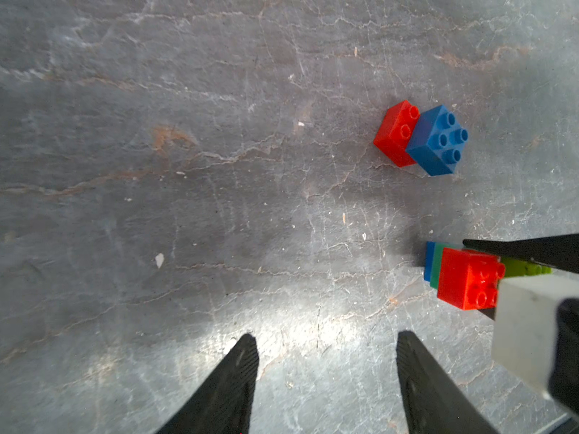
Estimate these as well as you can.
Tell me the sideways offset of the red lego brick at 393,134 relative to the end effector.
Answer:
Right by 4.9 cm
how much further forward from the gripper tips to the blue lego brick at 439,136
Answer:
9.7 cm
How deep is the red lego brick at 393,134 relative to the fingertips, in the gripper's pointing direction?
Answer:
11.1 cm
What's the left-right and up-down distance between where the gripper is pointing and the blue lego brick at 439,136?
Answer:
Right by 7.4 cm, up by 5.8 cm
Self-check: in my camera frame, up or down to aim at the red lego brick at 393,134?
Answer:
Up
